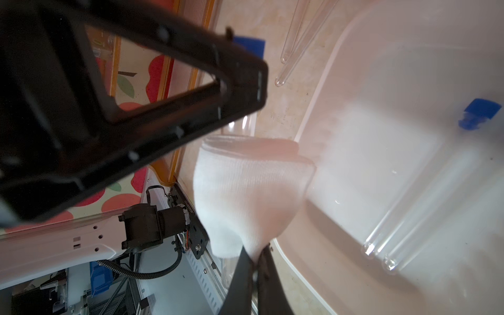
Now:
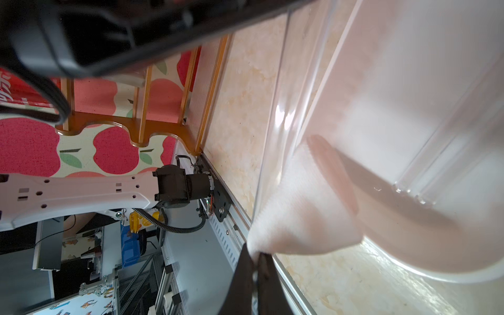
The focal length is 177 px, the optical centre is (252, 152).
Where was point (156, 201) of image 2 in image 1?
[123, 250]
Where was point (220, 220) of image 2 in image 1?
[197, 257]
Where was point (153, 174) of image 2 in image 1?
[120, 219]
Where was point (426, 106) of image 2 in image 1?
[389, 173]
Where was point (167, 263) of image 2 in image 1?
[142, 296]
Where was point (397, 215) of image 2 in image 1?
[368, 276]
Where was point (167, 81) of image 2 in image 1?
[136, 105]
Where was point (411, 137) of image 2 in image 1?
[377, 202]
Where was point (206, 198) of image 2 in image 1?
[182, 233]
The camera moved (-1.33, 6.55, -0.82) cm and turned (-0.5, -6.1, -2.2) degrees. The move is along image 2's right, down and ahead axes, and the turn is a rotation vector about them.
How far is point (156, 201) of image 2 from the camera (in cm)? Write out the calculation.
Match in image 1: (123, 250)
Lens distortion: small, but non-square pixels can throw off triangulation
Depth ≈ 36.1 cm
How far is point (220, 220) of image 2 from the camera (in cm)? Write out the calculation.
Match in image 1: (197, 257)
Lens distortion: small, but non-square pixels can throw off triangulation
Depth ≈ 43.8 cm
